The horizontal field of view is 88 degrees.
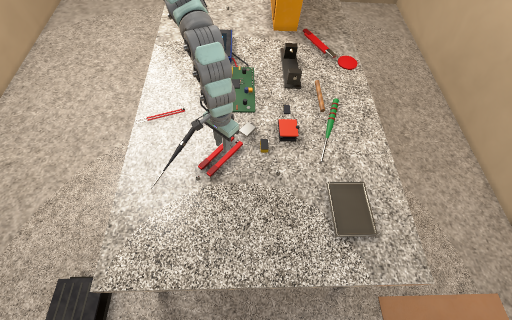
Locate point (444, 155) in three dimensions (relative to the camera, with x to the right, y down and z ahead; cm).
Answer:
(141.1, -3.4, 198.2)

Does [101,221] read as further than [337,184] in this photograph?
Yes

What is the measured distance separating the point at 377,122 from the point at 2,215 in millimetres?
2150

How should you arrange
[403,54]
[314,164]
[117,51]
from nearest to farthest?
[314,164]
[117,51]
[403,54]

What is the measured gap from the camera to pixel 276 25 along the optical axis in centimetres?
143.6

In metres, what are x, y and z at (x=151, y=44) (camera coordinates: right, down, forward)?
(-0.962, -1.063, 2.439)

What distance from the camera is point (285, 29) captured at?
145.7 cm

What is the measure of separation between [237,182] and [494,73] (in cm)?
205.0

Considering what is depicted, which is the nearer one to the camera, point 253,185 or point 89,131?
point 253,185

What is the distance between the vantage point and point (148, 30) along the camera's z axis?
2.539 m

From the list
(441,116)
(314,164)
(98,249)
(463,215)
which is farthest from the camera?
(441,116)

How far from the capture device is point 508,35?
1749mm

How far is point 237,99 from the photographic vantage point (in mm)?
1178

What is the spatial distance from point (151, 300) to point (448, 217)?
73.90 inches

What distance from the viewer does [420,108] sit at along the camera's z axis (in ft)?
7.261

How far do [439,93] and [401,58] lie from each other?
493 mm

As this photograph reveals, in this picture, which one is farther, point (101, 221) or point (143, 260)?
point (101, 221)

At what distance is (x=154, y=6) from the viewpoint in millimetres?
2743

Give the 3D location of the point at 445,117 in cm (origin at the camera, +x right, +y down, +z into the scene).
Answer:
(155.8, -34.9, 217.7)

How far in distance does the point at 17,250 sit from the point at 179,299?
38.02 inches

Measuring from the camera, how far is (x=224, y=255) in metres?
0.850

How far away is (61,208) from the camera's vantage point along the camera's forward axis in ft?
5.324

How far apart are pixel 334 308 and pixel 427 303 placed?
522mm
